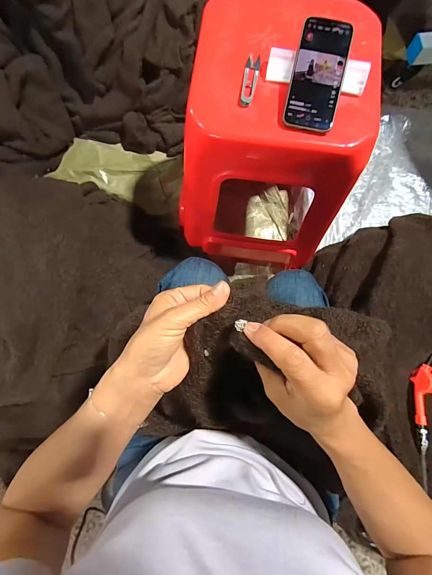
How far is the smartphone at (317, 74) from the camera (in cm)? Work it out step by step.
Opposite edges: (330, 18), (304, 131)
True size across the view ≈ 17.2 cm
Size in pixels = √((330 − 304)² + (131 − 18)²) = 116 px
Focal length ≈ 290 px
Distance = focal length × true size / size in pixels = 290 × 17.2 / 116 = 43.0 cm
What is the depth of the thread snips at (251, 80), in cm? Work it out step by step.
Opposite edges: (251, 54), (242, 107)
True size across the view ≈ 8.3 cm
Size in pixels = √((251 − 242)² + (107 − 54)²) = 54 px
Distance = focal length × true size / size in pixels = 290 × 8.3 / 54 = 44.6 cm
